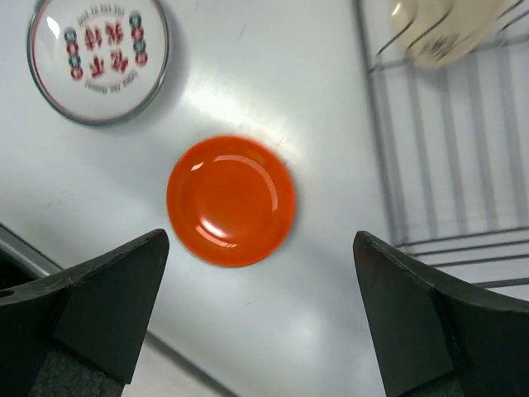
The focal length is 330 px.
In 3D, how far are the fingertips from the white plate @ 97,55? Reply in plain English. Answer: About 358 mm straight-line.
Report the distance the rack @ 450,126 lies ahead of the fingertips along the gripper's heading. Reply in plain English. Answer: Still 203 mm.
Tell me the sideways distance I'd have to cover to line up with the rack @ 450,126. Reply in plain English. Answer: Just about 199 mm right.
